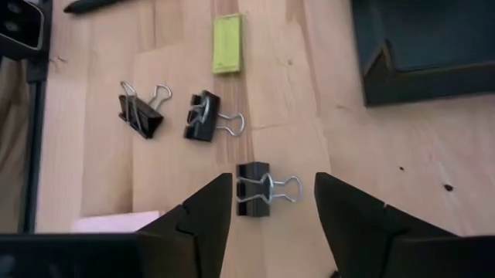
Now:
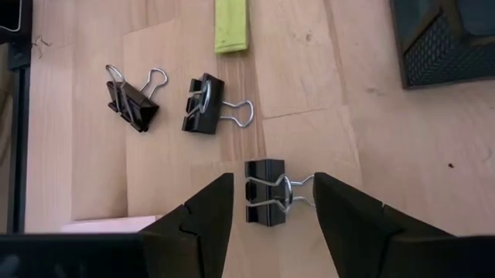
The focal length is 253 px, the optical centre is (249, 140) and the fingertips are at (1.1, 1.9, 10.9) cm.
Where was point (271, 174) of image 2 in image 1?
[258, 174]
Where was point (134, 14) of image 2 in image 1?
[143, 37]
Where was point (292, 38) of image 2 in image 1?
[277, 62]
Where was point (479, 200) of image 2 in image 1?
[423, 196]
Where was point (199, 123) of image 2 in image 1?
[199, 132]
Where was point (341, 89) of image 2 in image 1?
[316, 106]
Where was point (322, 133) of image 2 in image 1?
[300, 141]
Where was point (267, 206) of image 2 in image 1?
[253, 201]
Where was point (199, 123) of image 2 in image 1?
[198, 132]
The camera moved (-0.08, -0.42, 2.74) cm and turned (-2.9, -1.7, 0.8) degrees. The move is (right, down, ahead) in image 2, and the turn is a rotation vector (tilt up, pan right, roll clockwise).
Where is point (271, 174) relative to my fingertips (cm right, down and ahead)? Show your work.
In image 1: (258, 174)
Lens distortion: small
Corrected for the turn = (258, 174) rotated by (2.9, 1.7, -0.8) degrees = (266, 161)
Disparity in y = 161 − 174 = -13 px
Pixels from centre = 161 − 140 = 21 px
Depth = (focal length × move down − pixels from centre × move ahead) ÷ disparity = (253 × (-0.42) − 21 × 2.74) ÷ (-13) = (-106.26 − 57.54) ÷ (-13) = -163.8 ÷ (-13) = 12.6 cm
Right of the camera = (x − centre x) × depth ÷ focal length = (271 − 249) × 12.6 ÷ 253 = 1.1 cm
Down from the camera = (y − centre y) × depth ÷ focal length = (174 − 140) × 12.6 ÷ 253 = 1.7 cm
Offset = (right, down, depth) − fingertips = (1.1, 1.7, 12.6) − (1.1, 1.9, 10.9) = (0.0, -0.2, 1.7) cm
Would closing now pinch that exact spot? no
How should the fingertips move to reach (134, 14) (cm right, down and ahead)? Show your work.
In image 1: (143, 37)
Lens distortion: small
Corrected for the turn = (143, 37) rotated by (2.9, 1.7, -0.8) degrees = (148, 25)
Disparity in x = 148 − 134 = 14 px
Pixels from centre = 148 − 249 = -101 px
Depth = (focal length × move right − pixels from centre × move ahead) ÷ disparity = (253 × (-0.08) − (-101) × 2.74) ÷ 14 = (-20.24 − (-276.74)) ÷ 14 = 256.5 ÷ 14 = 18.3 cm
Right of the camera ≈ -8.5 cm
Down from the camera ≈ -9.2 cm
Offset = (right, down, depth) − fingertips = (-8.5, -9.2, 18.3) − (1.1, 1.9, 10.9) = (-9.6, -11.1, 7.4) cm
Would closing now pinch that exact spot? no
